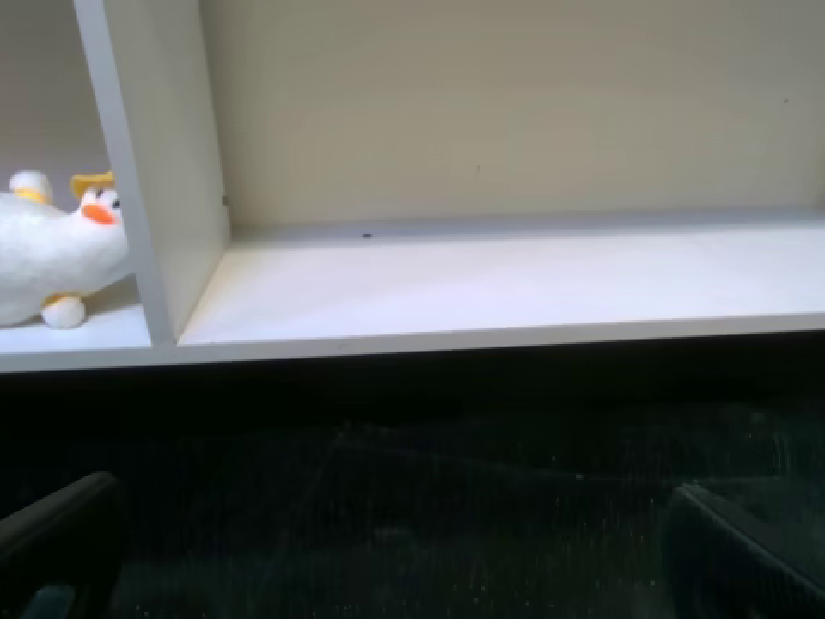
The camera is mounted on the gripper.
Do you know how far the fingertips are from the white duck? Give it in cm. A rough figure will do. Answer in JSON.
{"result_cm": 29}
